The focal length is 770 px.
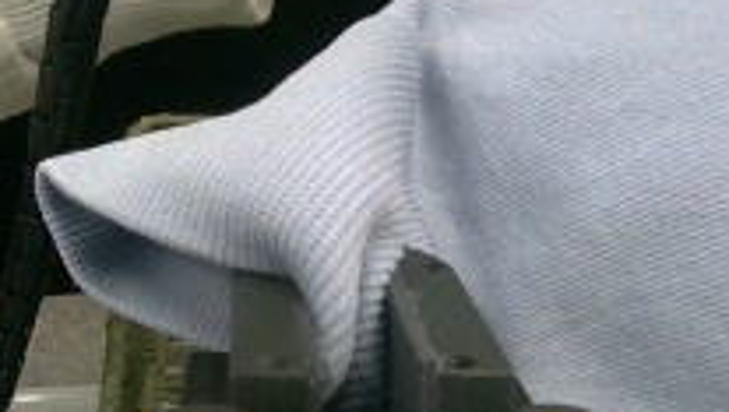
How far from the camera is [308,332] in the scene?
0.278ft

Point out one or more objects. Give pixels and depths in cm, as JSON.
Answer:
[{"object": "cloth", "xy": [653, 216], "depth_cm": 13.2}]

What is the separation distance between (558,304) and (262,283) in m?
0.064

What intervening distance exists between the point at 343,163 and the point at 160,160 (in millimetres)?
25

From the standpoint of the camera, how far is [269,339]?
8.2cm

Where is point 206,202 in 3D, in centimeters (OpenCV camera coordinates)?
(-2.1, 0.0, 9.9)

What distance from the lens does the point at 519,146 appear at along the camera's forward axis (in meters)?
0.142

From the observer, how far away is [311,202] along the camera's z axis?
9.5 cm

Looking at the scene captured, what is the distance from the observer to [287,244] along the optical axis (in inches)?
3.70

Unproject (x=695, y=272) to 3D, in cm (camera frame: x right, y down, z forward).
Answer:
(5.2, 1.1, 12.8)

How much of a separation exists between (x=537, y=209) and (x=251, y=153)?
0.060 m

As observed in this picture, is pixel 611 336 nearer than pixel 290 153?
No

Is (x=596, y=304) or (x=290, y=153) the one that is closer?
(x=290, y=153)

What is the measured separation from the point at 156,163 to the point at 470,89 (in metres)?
0.063

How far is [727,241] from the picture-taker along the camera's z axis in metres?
0.127

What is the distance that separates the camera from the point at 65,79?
0.533ft

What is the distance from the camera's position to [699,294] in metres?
0.127
